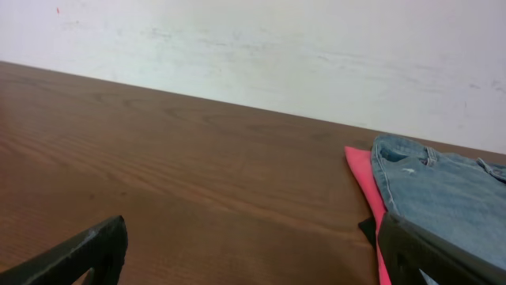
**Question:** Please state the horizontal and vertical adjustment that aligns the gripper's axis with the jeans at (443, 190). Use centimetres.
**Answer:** 27.0 centimetres right; 14.1 centimetres down

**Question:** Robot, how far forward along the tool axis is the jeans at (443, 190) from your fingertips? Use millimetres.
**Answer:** Around 228 millimetres

